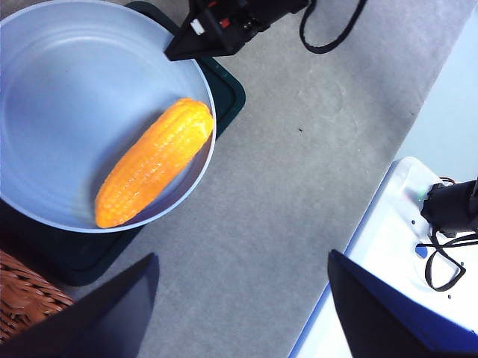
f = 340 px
* **claw tip to the glossy orange-yellow corn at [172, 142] distance:** 20.0 cm
